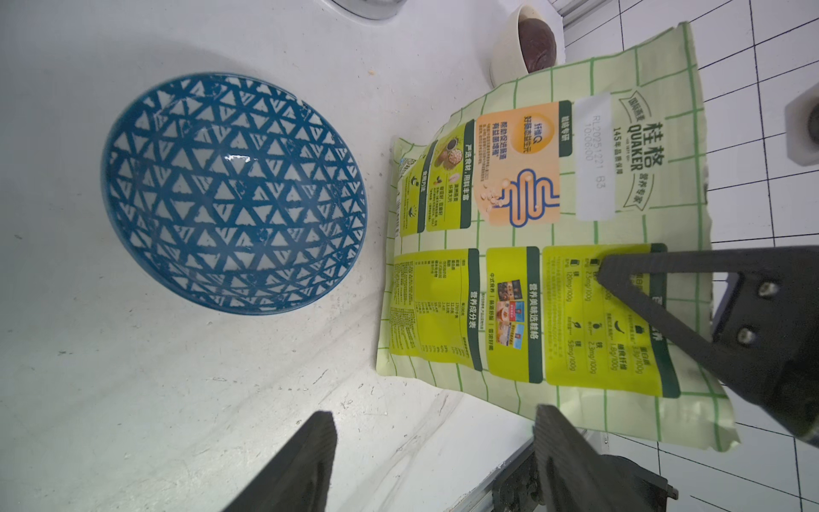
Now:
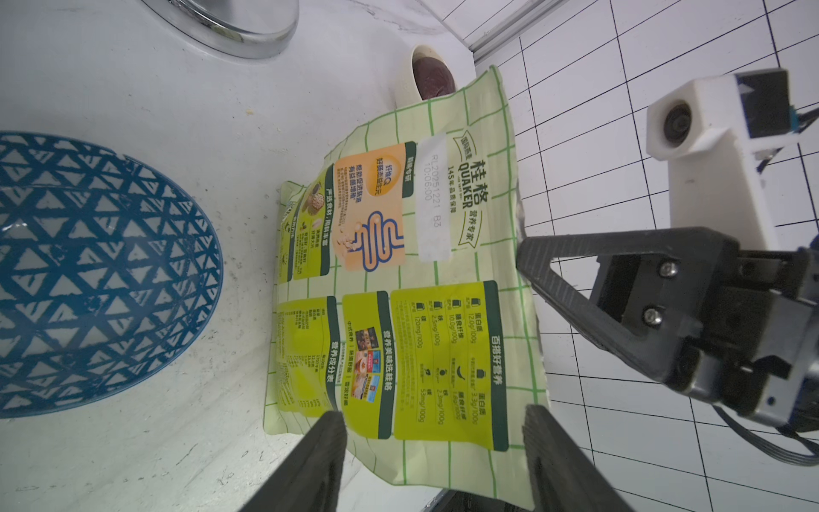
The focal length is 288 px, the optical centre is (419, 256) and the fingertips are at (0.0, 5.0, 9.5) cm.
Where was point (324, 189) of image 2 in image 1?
[463, 144]
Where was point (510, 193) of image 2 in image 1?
[697, 157]
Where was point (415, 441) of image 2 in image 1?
[569, 387]
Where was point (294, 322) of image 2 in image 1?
[428, 271]
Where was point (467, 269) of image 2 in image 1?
[632, 231]
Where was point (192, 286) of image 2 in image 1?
[337, 228]
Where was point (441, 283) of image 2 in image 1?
[600, 242]
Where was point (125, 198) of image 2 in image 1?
[290, 143]
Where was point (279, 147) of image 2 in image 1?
[392, 108]
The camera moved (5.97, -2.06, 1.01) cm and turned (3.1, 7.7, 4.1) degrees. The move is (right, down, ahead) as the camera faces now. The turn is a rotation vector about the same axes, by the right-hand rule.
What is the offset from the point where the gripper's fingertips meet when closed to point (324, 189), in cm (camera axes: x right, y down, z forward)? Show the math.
In image 1: (463, 144)
Lens distortion: small
Without the rotation = (463, 144) rotated by (-3.1, -7.7, -4.1) degrees = (416, 161)
Shift in x = 416 - 324 = 92 px
Pixels from centre = 416 - 419 = -3 px
Depth = (focal length · move right - pixels from centre · move ahead) / shift = (288 · 5.97 - (-3) · 1.01) / 92 = (1719.36 - (-3.03)) / 92 = 1722.39 / 92 = 18.7 cm
Right of the camera ≈ -6.2 cm
Down from the camera ≈ -4.1 cm
Offset = (right, down, depth) - fingertips = (-6.2, -4.1, 18.7) - (0.0, 5.0, 9.5) = (-6.2, -9.1, 9.2) cm
Is that point where the fingertips would close? no
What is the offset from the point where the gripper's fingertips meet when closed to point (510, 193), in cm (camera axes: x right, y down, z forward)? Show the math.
In image 1: (697, 157)
Lens distortion: small
Without the rotation = (697, 157) rotated by (-3.1, -7.7, -4.1) degrees = (621, 168)
Shift in x = 621 - 510 = 111 px
Pixels from centre = 621 - 419 = 202 px
Depth = (focal length · move right - pixels from centre · move ahead) / shift = (288 · 5.97 - 202 · 1.01) / 111 = (1719.36 - 204.02) / 111 = 1515.34 / 111 = 13.7 cm
Right of the camera ≈ 4.3 cm
Down from the camera ≈ -2.8 cm
Offset = (right, down, depth) - fingertips = (4.3, -2.8, 13.7) - (0.0, 5.0, 9.5) = (4.3, -7.8, 4.2) cm
Is that point where the fingertips would close? no
